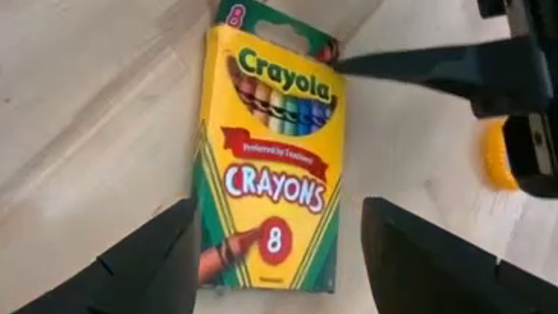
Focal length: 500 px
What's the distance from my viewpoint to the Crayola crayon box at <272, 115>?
The camera is separated from the Crayola crayon box at <272, 115> by 197 mm.
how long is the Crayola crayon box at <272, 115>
Lengthwise, the Crayola crayon box at <272, 115> comes in at around 114 mm.
